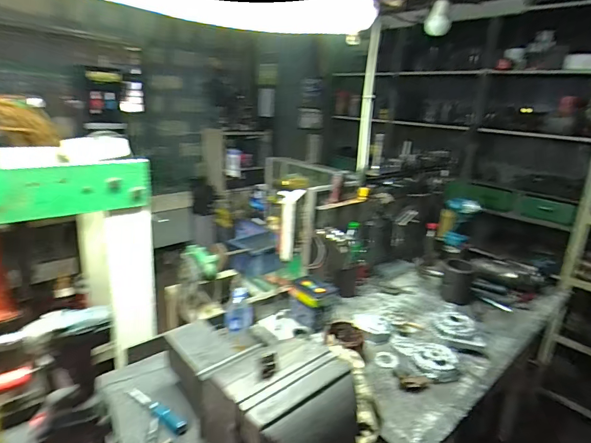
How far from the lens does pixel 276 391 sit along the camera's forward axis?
1.907ft

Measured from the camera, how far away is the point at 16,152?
3.283 feet

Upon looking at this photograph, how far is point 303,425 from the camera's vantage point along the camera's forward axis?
0.546m

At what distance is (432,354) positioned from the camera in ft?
3.426

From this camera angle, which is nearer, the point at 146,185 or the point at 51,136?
the point at 146,185

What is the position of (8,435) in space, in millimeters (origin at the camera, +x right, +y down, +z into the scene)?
(-573, 427, 756)

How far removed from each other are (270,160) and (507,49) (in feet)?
5.500

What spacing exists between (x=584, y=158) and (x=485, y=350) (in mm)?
1482

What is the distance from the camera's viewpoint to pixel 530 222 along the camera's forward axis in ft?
7.469

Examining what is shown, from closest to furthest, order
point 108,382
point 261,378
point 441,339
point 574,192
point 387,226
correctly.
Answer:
point 261,378
point 108,382
point 441,339
point 387,226
point 574,192

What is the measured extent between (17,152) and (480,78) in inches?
98.31

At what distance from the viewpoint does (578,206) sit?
194.2 cm

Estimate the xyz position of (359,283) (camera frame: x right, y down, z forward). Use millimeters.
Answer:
(270, 257, 1553)

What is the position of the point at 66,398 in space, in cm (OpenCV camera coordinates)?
(-40.7, 31.5, 67.2)

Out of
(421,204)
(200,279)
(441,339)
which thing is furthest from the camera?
(421,204)

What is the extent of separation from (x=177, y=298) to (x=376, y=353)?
782 millimetres

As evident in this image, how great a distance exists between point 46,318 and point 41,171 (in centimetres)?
39.6

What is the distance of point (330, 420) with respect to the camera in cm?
57.4

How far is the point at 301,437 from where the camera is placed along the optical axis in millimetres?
541

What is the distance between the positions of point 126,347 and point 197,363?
14.12 inches

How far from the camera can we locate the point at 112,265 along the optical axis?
41.05 inches

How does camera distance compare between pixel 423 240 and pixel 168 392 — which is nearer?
pixel 168 392

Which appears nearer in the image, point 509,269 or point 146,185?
point 146,185
